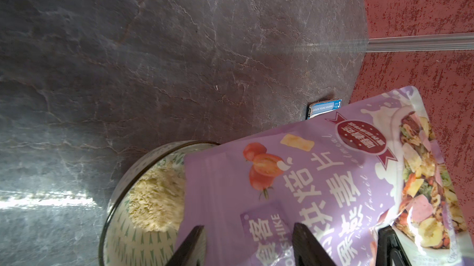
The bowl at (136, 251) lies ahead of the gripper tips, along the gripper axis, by 2.2 cm.
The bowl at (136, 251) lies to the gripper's left.
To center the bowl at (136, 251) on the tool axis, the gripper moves 8.8 cm left and 5.1 cm down.
